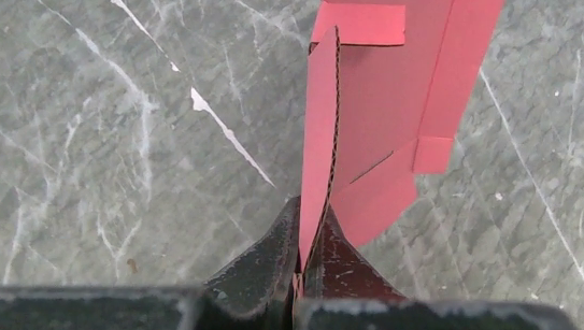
**Question:** Can you tell how far the spot at 557,75 is from the camera (cm)? Roughly is fine.
**Answer:** 34

**Question:** Can you tell how far the spot at 113,96 is from the camera (cm)? Roughly is fine.
**Answer:** 36

**Question:** Can you tell how far the spot at 526,226 is from the camera (cm)? Roughly is fine.
**Answer:** 30

